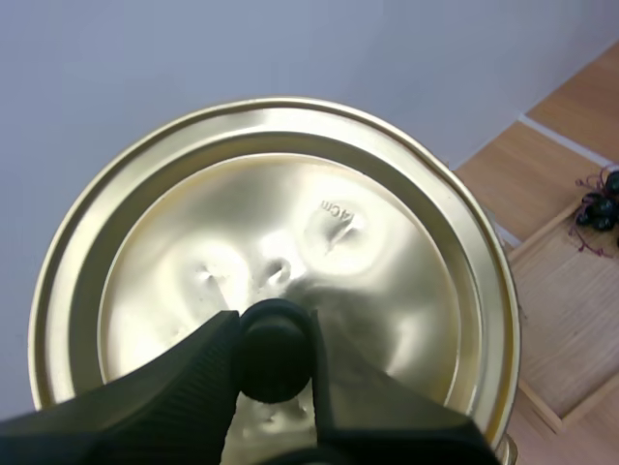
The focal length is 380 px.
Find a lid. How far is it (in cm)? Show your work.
Location: (302, 201)
Edge pixels: (52, 242), (512, 282)
Size in pixels = √((512 − 52)² + (282 − 242)²) = 462 px
Real size ≈ 17.1 cm
Distance from the camera = focal length × real size ÷ size in pixels = 380 × 17.1 ÷ 462 = 14.1 cm
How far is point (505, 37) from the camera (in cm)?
42.0
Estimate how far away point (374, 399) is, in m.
0.065
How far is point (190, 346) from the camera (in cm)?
9.4
